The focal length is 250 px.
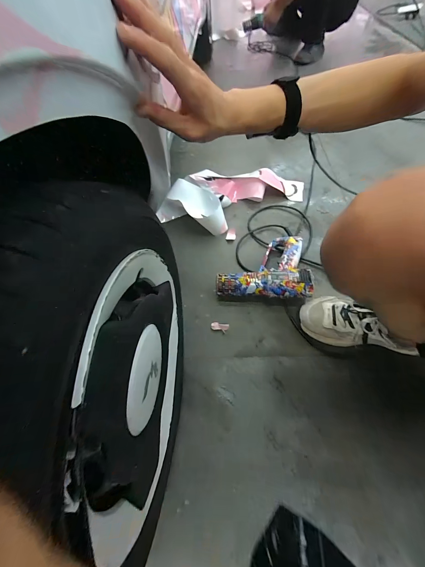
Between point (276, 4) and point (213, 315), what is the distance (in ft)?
4.874

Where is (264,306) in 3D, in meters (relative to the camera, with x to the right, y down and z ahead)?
(0.130, 0.051, 0.620)

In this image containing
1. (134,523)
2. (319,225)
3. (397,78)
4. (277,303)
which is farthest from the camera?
(319,225)

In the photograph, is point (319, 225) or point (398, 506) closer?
point (398, 506)

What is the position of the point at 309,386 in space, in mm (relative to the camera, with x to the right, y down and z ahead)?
(201, 205, 538)

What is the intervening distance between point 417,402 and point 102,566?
54.4 centimetres

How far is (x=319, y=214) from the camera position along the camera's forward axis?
747mm

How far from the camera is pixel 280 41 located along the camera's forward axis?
54.17 inches

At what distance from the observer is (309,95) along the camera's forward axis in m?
0.289

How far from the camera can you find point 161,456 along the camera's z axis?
419 millimetres

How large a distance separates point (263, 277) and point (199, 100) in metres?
0.411

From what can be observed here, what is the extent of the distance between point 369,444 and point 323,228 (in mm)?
534

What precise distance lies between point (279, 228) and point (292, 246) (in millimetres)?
105

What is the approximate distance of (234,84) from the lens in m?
1.256

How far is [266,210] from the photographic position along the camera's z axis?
765 mm

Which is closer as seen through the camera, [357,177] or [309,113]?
[309,113]

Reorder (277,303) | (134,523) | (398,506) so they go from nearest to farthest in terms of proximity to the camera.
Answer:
(134,523), (398,506), (277,303)

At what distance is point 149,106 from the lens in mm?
243

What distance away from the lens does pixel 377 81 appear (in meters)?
0.278

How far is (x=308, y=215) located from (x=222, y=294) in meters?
0.391

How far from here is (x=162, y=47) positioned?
18.7 cm

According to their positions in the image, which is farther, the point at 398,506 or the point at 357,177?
the point at 357,177

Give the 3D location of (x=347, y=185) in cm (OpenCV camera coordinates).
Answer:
(47.5, -34.6, 82.2)
